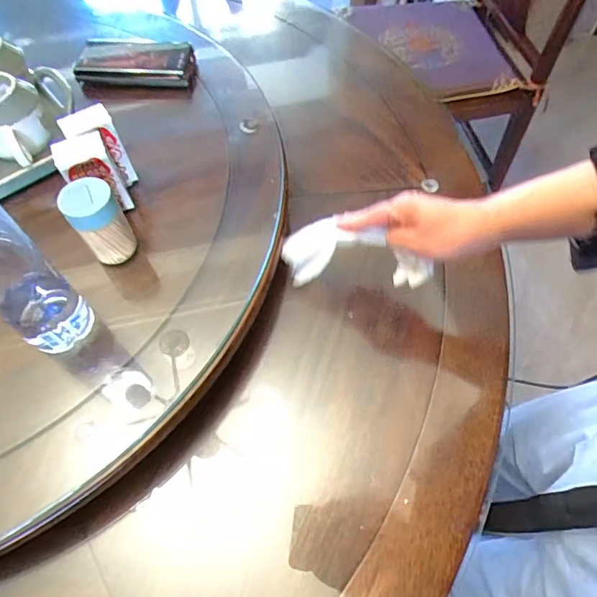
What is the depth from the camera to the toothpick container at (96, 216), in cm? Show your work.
Opposite edges: (71, 181), (128, 260)
Physical size parallel to the image plane ~ 9.9 cm
Apparent size = sqrt((128 - 71)**2 + (260 - 181)**2) = 97 px
Focal length ~ 450 px
Depth = focal length * physical size / apparent size = 450 * 9.9 / 97 = 45.9 cm
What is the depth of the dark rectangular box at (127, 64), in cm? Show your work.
Opposite edges: (75, 61), (196, 66)
Physical size parallel to the image plane ~ 17.1 cm
Apparent size = sqrt((196 - 75)**2 + (66 - 61)**2) = 121 px
Depth = focal length * physical size / apparent size = 450 * 17.1 / 121 = 63.6 cm
